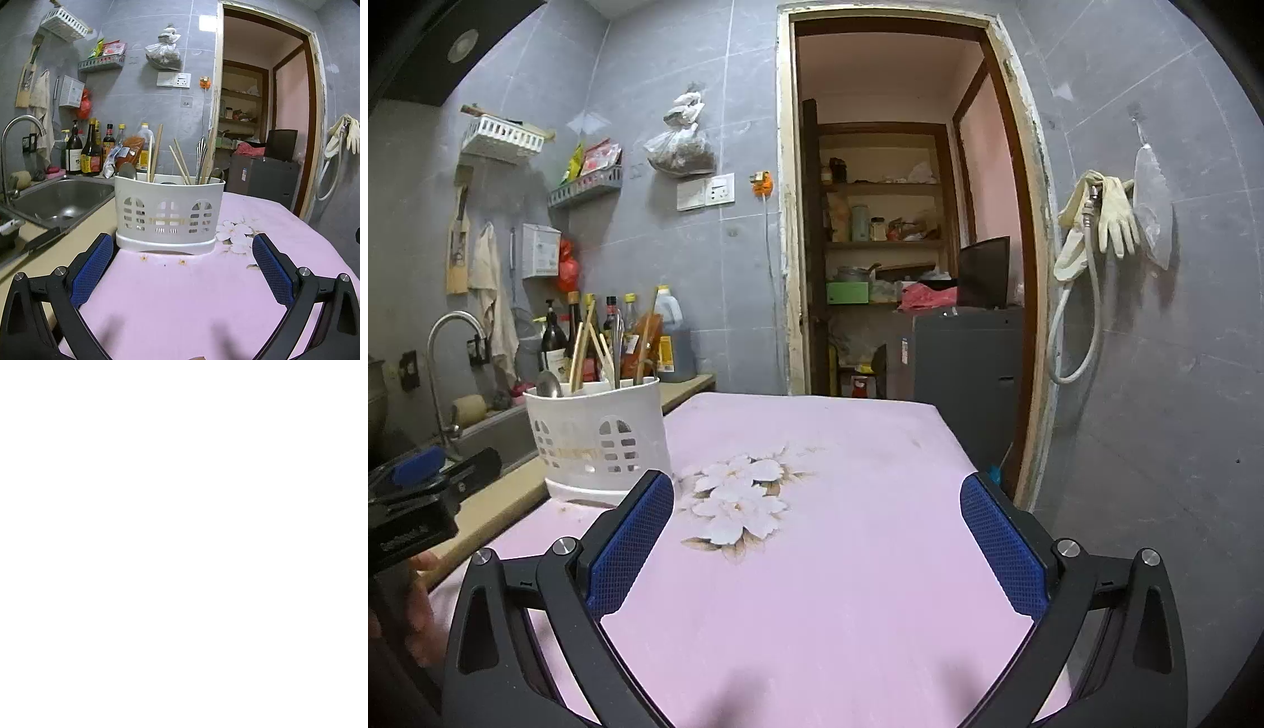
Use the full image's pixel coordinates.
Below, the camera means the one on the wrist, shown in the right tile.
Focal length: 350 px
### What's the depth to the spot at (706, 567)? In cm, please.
23.0 centimetres

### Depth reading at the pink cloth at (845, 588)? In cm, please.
21.1 centimetres

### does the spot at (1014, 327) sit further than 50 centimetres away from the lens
Yep

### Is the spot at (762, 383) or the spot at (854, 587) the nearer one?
The spot at (854, 587)

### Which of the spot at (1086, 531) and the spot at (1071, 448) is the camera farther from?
The spot at (1071, 448)

